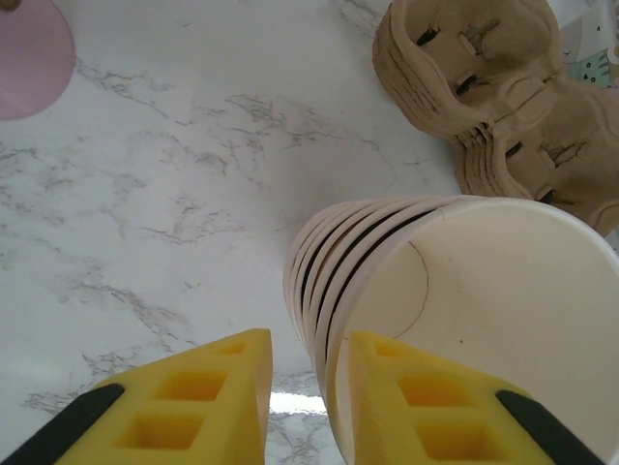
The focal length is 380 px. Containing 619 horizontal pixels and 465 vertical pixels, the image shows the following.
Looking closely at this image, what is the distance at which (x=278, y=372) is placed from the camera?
12.45 inches

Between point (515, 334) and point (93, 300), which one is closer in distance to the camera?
point (515, 334)

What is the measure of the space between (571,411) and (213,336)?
253 millimetres

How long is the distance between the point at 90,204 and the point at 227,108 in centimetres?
13.2

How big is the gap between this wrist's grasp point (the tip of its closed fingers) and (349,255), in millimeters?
30

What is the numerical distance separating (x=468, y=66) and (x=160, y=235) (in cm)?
27.4

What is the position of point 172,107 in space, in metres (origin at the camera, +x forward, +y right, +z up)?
(0.300, -0.108, 0.099)

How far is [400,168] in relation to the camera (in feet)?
1.073

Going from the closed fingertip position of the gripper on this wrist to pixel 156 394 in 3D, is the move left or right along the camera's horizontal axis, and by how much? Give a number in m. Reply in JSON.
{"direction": "left", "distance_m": 0.026}

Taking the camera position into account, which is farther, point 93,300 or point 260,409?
point 93,300

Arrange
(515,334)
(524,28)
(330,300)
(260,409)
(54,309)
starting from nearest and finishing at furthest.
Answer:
(260,409) < (330,300) < (515,334) < (524,28) < (54,309)

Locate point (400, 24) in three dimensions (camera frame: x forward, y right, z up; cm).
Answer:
(23.7, 5.8, 13.0)

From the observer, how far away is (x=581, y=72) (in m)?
0.319

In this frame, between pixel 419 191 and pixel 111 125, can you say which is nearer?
pixel 111 125

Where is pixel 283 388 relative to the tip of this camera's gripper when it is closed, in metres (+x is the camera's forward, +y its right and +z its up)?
(0.222, -0.021, -0.103)

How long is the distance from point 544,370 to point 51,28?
0.349 m

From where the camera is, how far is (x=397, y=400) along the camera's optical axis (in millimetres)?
61

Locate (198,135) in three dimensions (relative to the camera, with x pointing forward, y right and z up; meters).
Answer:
(0.303, -0.088, 0.077)

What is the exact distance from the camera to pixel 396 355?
78mm

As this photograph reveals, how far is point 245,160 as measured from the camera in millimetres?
309

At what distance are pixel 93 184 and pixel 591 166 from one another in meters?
0.381

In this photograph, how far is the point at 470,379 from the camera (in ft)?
0.220

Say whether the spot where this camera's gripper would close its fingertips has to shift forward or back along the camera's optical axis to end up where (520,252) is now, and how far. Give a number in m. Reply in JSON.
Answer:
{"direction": "forward", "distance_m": 0.030}

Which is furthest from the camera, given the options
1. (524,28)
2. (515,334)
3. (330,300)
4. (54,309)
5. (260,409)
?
(54,309)

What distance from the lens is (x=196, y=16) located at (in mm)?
301

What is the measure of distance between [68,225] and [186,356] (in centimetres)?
27.2

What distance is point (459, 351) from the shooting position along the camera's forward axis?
0.160 meters
